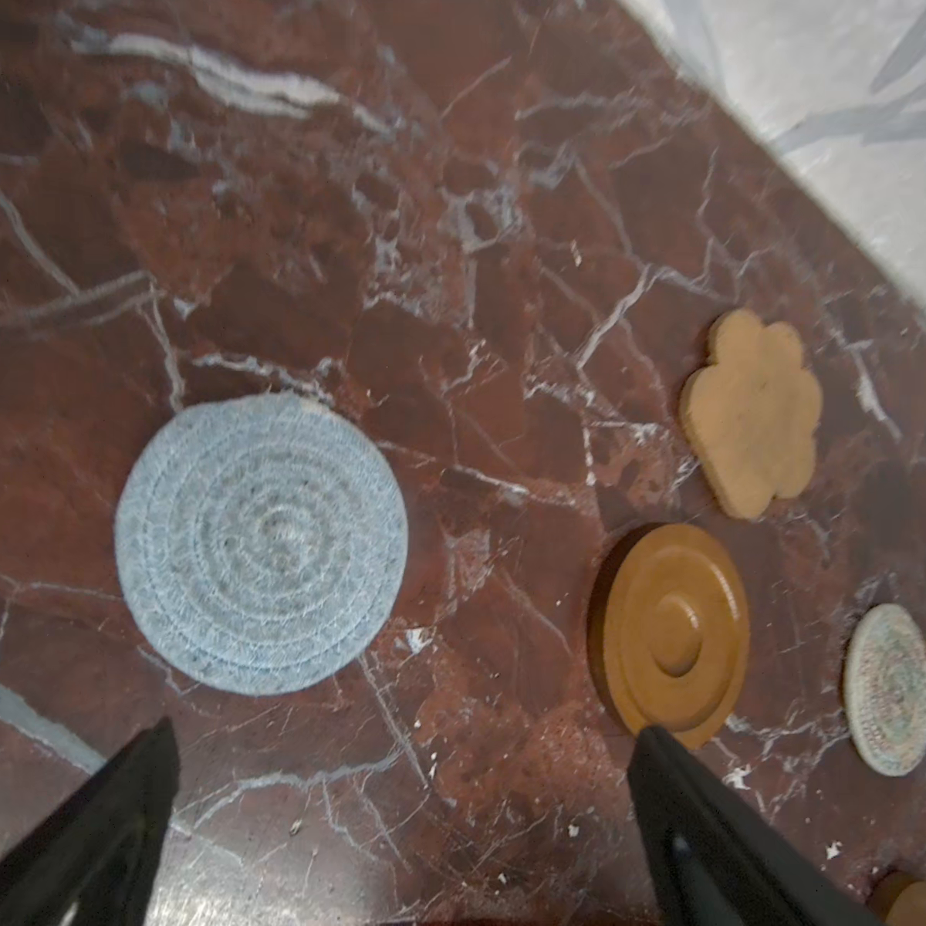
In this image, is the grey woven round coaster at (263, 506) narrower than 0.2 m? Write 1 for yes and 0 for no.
1
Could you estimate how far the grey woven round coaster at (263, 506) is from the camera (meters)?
0.197 m
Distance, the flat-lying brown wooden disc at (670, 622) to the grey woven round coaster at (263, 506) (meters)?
0.222 m
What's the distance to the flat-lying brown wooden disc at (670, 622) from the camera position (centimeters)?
27.9 cm
